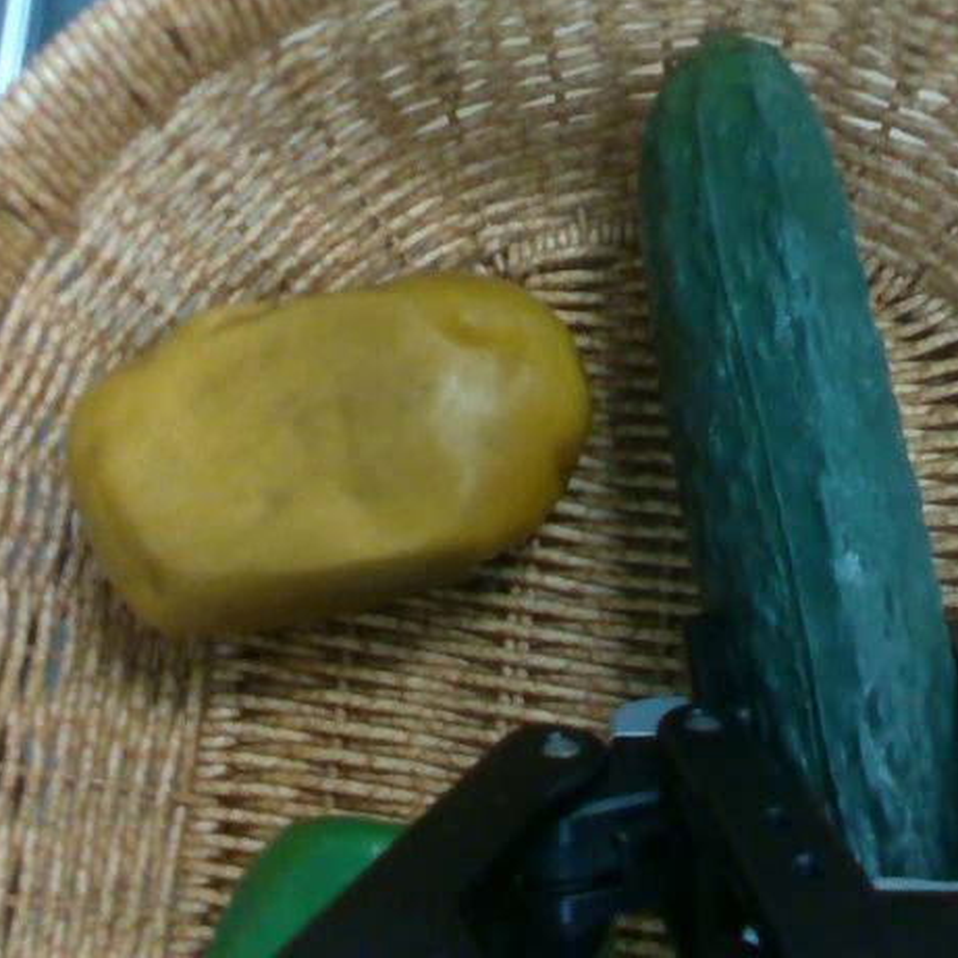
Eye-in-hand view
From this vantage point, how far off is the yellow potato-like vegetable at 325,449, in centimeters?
The camera sees the yellow potato-like vegetable at 325,449 at a depth of 20.7 centimeters.
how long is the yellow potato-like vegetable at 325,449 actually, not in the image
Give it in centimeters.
Measured end to end, the yellow potato-like vegetable at 325,449 is approximately 8.9 centimeters.
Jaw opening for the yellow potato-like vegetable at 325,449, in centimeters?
The span of the yellow potato-like vegetable at 325,449 from edge to edge is 5.5 centimeters.
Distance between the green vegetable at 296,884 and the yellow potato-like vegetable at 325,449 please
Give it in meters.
Going straight from the green vegetable at 296,884 to the yellow potato-like vegetable at 325,449 covers 0.067 meters.
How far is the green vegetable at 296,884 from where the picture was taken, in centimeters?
Seen from the camera, the green vegetable at 296,884 lies at a depth of 18.4 centimeters.
